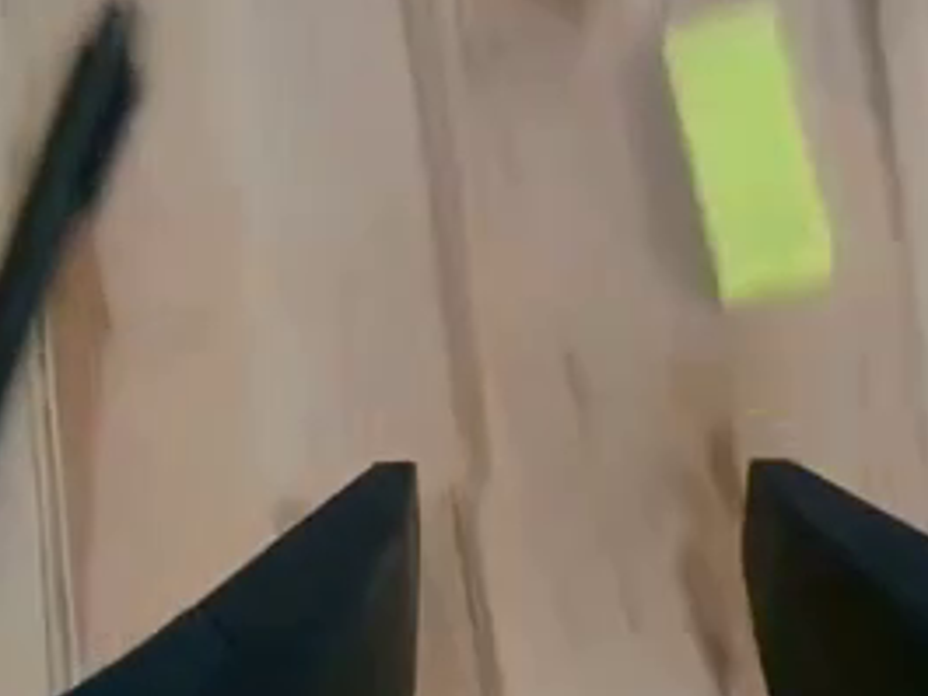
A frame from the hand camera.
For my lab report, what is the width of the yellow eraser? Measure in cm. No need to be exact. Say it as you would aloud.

two centimetres

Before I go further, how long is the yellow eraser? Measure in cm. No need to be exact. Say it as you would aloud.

five centimetres

